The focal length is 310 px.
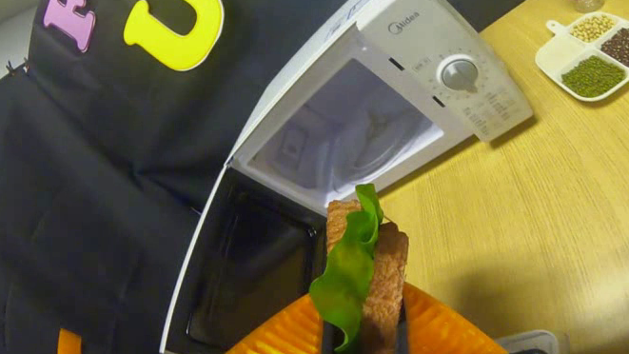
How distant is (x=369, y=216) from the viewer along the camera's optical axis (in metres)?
0.133

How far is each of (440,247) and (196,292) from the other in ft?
0.982

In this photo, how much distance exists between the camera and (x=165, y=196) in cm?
119.0

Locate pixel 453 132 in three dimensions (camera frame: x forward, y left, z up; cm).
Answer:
(37.4, -18.5, 6.7)

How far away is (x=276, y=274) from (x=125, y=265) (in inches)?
38.26

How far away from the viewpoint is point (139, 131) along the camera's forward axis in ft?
2.907

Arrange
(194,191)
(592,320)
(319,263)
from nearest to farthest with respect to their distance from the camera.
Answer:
(592,320) → (319,263) → (194,191)

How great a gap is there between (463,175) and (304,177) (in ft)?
0.898

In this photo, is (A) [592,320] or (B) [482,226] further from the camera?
(B) [482,226]

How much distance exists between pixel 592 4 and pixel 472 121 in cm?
31.5

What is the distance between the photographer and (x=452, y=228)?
335mm

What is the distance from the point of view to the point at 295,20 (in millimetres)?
579

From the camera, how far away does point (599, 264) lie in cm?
16.3

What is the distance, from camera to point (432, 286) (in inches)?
12.31

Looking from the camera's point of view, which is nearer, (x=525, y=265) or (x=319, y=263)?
(x=525, y=265)

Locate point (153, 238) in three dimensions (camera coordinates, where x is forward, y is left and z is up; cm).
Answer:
(114.6, 68.8, -29.8)

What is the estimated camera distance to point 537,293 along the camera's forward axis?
20.3cm

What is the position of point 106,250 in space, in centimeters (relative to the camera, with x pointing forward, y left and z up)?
(102.1, 87.8, -35.4)

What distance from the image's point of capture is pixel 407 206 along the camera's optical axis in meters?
0.424

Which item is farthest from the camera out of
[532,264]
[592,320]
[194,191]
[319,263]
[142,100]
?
[194,191]

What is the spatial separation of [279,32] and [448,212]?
547 millimetres

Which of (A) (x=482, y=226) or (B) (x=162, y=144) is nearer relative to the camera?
(A) (x=482, y=226)

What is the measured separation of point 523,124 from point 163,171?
106.7 cm
